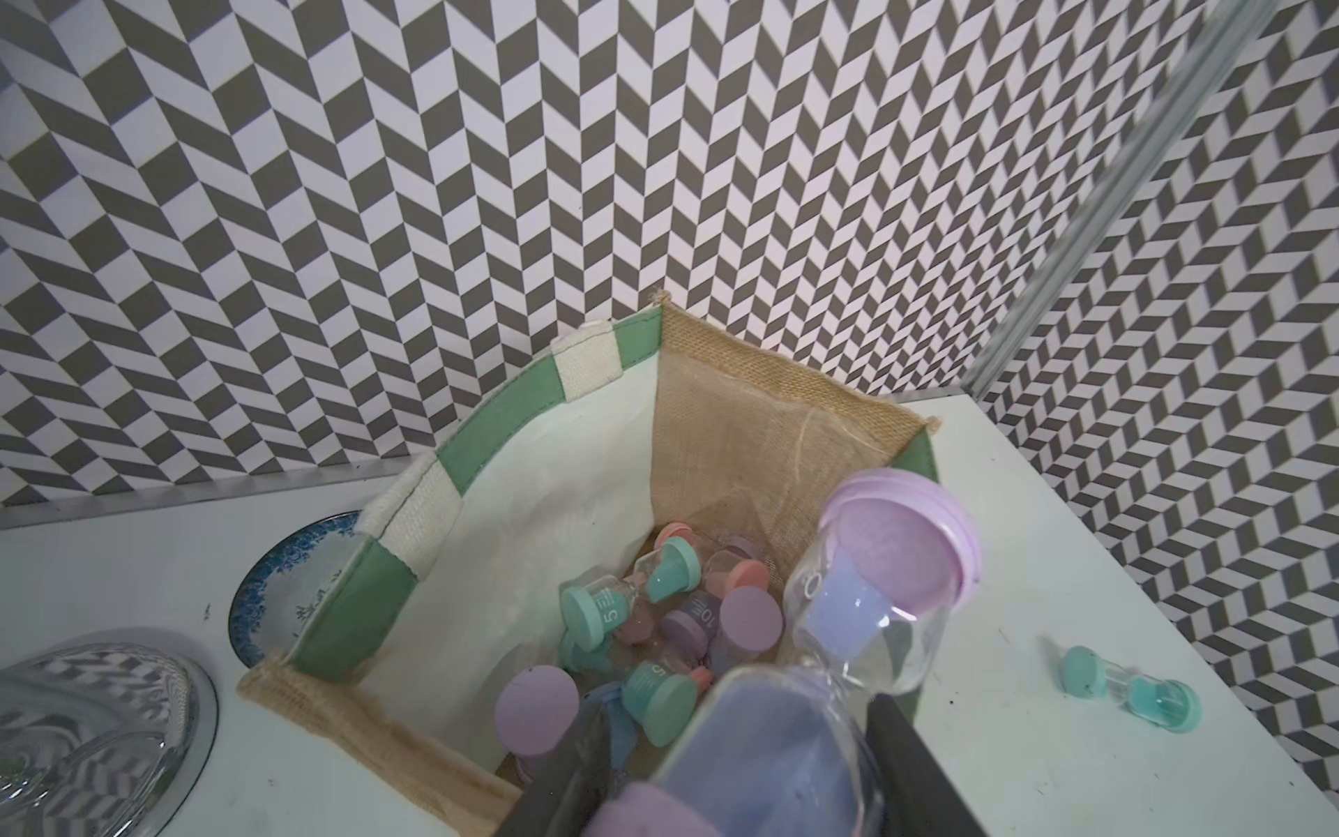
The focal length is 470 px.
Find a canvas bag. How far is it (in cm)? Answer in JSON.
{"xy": [653, 425], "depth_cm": 34.8}
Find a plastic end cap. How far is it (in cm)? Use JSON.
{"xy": [1081, 667], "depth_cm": 44.0}
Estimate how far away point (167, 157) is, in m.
0.279
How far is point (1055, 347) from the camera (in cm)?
66.4
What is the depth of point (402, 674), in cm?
20.0
